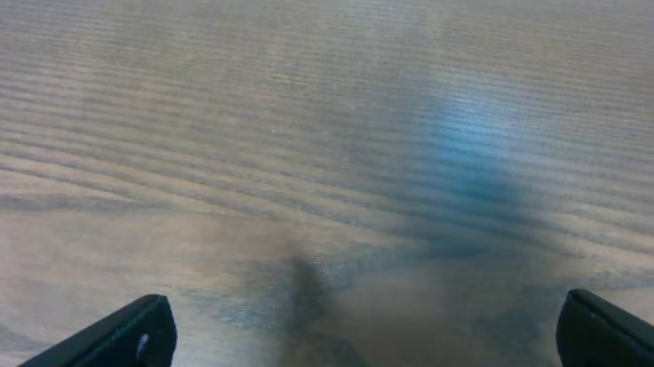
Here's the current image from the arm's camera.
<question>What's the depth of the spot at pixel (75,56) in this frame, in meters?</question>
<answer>It's roughly 0.242 meters from the lens.</answer>
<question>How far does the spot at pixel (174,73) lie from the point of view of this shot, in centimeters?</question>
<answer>Close to 23.3 centimeters.</answer>
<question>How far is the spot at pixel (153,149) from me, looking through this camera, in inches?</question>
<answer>It's roughly 8.4 inches from the lens.</answer>
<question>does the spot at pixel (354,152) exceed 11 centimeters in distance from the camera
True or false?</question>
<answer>True.</answer>
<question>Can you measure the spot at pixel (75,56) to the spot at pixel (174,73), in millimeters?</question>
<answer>That's roughly 60 millimeters.</answer>
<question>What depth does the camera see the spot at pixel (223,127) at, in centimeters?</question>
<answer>Estimated at 21.6 centimeters.</answer>
